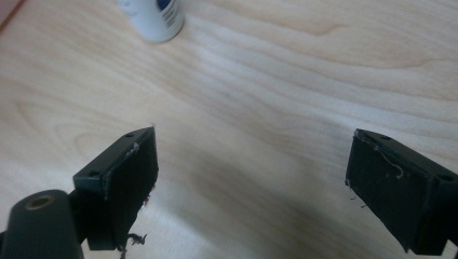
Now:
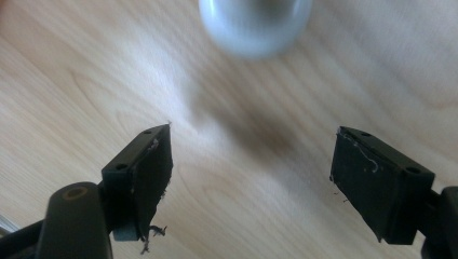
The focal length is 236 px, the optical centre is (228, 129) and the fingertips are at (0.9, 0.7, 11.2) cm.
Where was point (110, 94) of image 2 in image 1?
[52, 112]
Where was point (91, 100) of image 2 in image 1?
[31, 122]
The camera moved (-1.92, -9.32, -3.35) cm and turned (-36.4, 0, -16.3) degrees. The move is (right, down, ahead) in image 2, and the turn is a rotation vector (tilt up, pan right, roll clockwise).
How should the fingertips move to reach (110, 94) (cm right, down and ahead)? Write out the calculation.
In image 1: (52, 112)
Lens distortion: small
Without the rotation = (52, 112) rotated by (36.4, 0, 16.3) degrees = (22, -153)
Disparity in y = -153 − 94 = -247 px
Pixels from centre = -153 − 129 = -282 px
Depth = (focal length × move down − pixels from centre × move ahead) / disparity = (236 × (-9.32) − (-282) × (-3.35)) / (-247) = (-2199.52 − 944.7) / (-247) = -3144.22 / (-247) = 12.7 cm
Right of the camera = (x − centre x) × depth / focal length = (110 − 228) × 12.7 / 236 = -6.3 cm
Down from the camera = (y − centre y) × depth / focal length = (94 − 129) × 12.7 / 236 = -1.9 cm
Offset = (right, down, depth) − fingertips = (-6.3, -1.9, 12.7) − (0.9, 0.7, 11.2) = (-7.2, -2.6, 1.5) cm
Between the fingers? no
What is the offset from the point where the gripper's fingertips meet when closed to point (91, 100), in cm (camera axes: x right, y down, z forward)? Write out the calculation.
In image 1: (31, 122)
Lens distortion: small
Without the rotation = (31, 122) rotated by (36.4, 0, 16.3) degrees = (-5, -143)
Disparity in y = -143 − 100 = -243 px
Pixels from centre = -143 − 129 = -272 px
Depth = (focal length × move down − pixels from centre × move ahead) / disparity = (236 × (-9.32) − (-272) × (-3.35)) / (-243) = (-2199.52 − 911.2) / (-243) = -3110.72 / (-243) = 12.8 cm
Right of the camera = (x − centre x) × depth / focal length = (91 − 228) × 12.8 / 236 = -7.4 cm
Down from the camera = (y − centre y) × depth / focal length = (100 − 129) × 12.8 / 236 = -1.6 cm
Offset = (right, down, depth) − fingertips = (-7.4, -1.6, 12.8) − (0.9, 0.7, 11.2) = (-8.3, -2.3, 1.6) cm
Between the fingers? no
